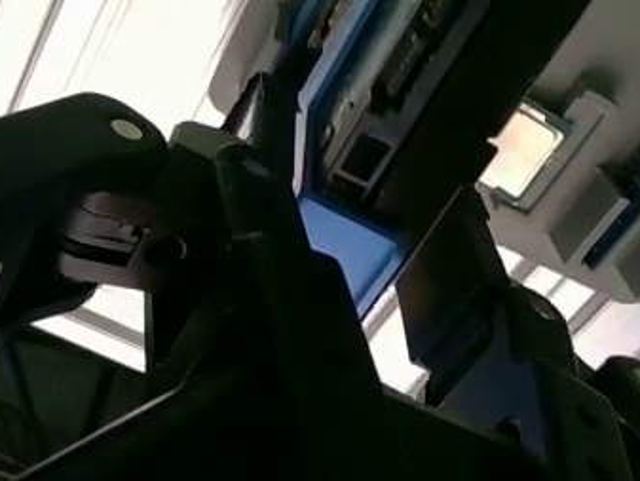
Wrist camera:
Question: At what distance from the camera does pixel column 133, row 128 appear?
A) 30.9 centimetres B) 10.5 centimetres C) 18.0 centimetres
Answer: B)

Question: depth of pixel column 504, row 96
A) 21.3 centimetres B) 7.1 centimetres C) 12.3 centimetres D) 4.1 centimetres
Answer: C)

Question: Can you tell if pixel column 344, row 122 is closer to the camera than pixel column 27, row 202?
A) No B) Yes
Answer: A)

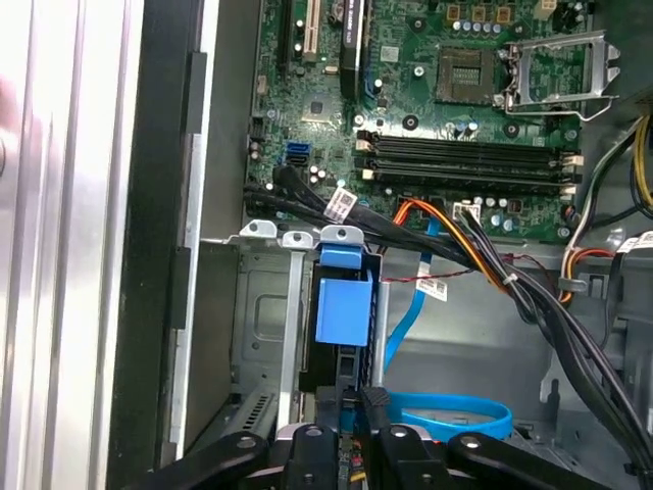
Question: At what distance from the camera does pixel column 244, row 466 appear?
A) 9.8 centimetres B) 19.3 centimetres
Answer: A)

Question: depth of pixel column 633, row 375
A) 15.7 centimetres B) 8.7 centimetres C) 4.8 centimetres D) 28.5 centimetres
Answer: D)

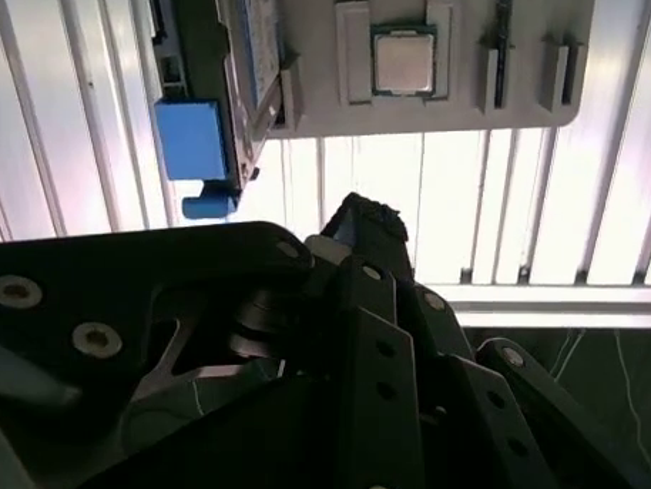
Question: At what distance from the camera does pixel column 235, row 144 appear?
A) 3.6 centimetres B) 6.3 centimetres C) 19.2 centimetres D) 11.0 centimetres
Answer: C)

Question: depth of pixel column 604, row 378
A) 145.2 centimetres B) 66.4 centimetres
Answer: A)

